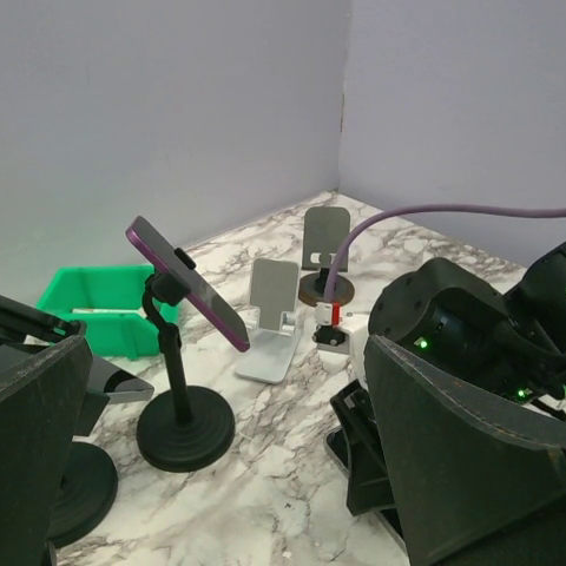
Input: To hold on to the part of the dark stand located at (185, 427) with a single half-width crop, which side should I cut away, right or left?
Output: right
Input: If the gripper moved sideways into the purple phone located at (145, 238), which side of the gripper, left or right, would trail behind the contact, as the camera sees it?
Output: right
